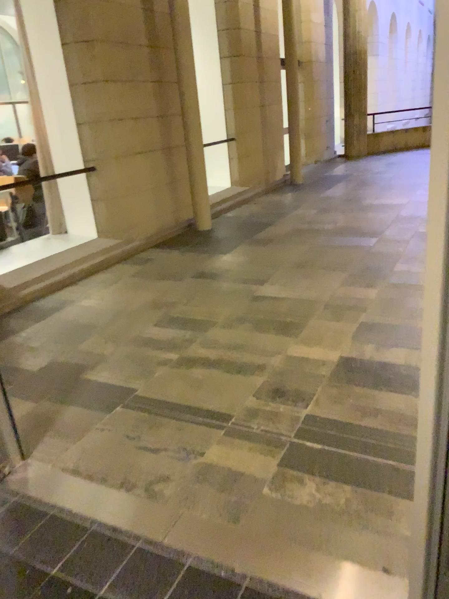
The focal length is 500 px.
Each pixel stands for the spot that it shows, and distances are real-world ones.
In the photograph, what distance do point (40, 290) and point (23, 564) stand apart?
313cm

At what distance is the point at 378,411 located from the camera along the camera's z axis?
2.30 meters

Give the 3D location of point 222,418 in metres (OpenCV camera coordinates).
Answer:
(-0.01, 0.59, 2.37)

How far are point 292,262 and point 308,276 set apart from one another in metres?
0.43

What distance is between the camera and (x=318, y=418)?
90.3 inches

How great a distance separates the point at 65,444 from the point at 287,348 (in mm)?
1355

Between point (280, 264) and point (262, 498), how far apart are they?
9.53 feet

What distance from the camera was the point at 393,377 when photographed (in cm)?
258

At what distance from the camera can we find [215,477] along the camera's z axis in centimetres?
199

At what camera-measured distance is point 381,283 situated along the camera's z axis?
3.87 metres

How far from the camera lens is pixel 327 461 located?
2.02 m

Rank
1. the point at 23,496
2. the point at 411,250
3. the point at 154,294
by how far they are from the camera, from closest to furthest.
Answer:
the point at 23,496, the point at 154,294, the point at 411,250

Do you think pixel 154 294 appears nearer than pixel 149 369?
No

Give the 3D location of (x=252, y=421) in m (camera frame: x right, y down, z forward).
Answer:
(0.14, 0.60, 2.33)

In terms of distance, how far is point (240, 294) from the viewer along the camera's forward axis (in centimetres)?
392

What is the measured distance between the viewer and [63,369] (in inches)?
118

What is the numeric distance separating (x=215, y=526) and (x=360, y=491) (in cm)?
55

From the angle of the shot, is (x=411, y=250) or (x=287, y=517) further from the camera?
(x=411, y=250)

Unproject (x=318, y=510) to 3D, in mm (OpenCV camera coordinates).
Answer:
(335, 770, 1776)

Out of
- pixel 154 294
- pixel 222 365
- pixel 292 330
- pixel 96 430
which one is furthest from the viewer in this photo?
pixel 154 294

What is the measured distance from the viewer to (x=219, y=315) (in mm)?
3543

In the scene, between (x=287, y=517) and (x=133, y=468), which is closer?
(x=287, y=517)

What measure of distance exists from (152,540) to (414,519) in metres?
0.95
